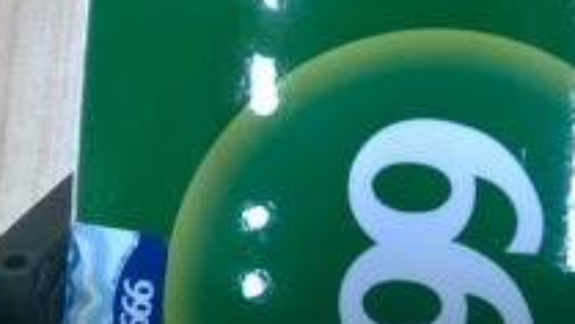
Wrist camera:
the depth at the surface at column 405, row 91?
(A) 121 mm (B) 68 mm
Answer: (B)
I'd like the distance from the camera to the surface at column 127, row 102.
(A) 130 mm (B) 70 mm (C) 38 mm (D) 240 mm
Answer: (B)
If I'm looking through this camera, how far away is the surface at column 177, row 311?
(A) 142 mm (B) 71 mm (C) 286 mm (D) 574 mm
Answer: (B)
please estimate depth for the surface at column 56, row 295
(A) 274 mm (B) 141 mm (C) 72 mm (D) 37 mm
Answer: (C)
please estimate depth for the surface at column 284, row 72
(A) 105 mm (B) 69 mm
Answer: (B)
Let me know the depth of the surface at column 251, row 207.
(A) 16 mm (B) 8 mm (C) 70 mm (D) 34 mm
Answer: (C)
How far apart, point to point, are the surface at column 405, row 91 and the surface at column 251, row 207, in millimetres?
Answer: 22 mm
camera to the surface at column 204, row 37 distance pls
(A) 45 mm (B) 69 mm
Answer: (B)
